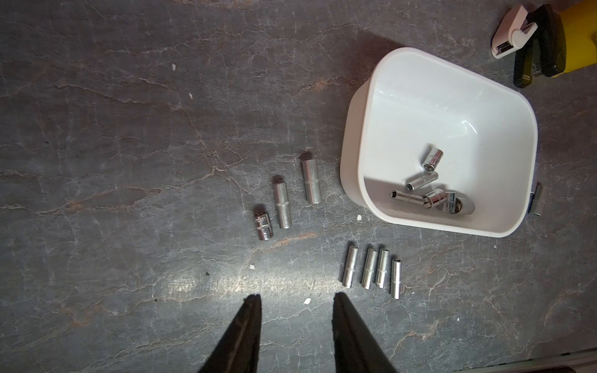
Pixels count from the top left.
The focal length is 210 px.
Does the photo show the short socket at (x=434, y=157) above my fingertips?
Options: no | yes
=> yes
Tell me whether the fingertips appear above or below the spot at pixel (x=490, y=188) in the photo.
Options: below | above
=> below
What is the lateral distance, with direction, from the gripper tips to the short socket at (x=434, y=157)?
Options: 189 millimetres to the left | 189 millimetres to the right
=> 189 millimetres to the right
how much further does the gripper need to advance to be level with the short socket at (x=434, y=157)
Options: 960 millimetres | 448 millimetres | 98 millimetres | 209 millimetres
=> 209 millimetres
